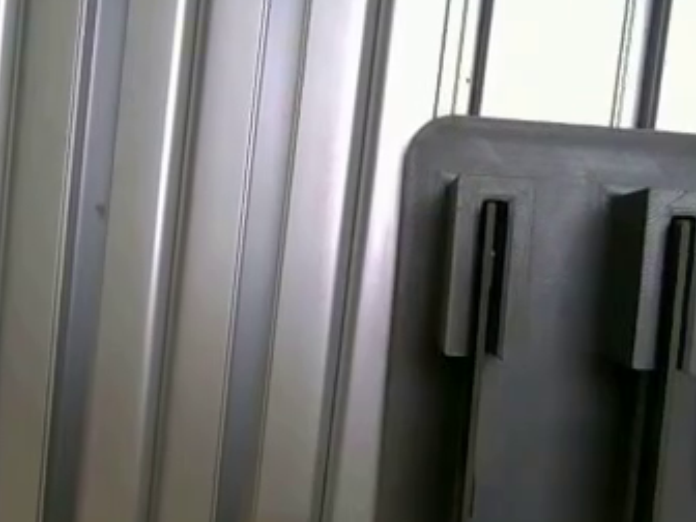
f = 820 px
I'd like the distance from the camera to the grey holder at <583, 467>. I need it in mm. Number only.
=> 175
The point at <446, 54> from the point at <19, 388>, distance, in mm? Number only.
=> 122
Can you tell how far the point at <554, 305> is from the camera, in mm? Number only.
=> 176
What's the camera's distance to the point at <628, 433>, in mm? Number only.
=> 174
